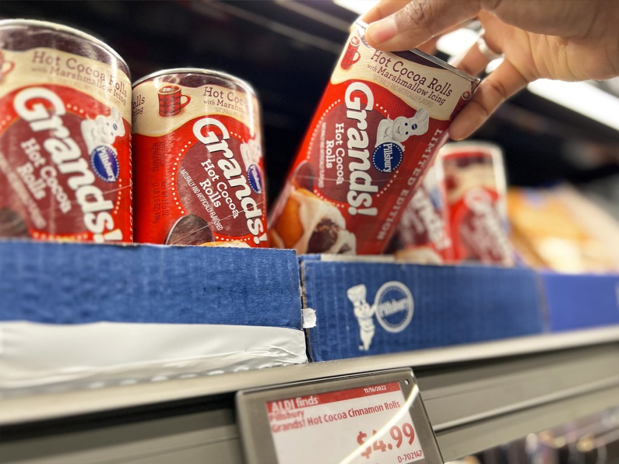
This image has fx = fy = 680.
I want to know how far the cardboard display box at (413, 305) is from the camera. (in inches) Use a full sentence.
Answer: In camera coordinates, the cardboard display box at (413, 305) has a depth of 15.5 inches.
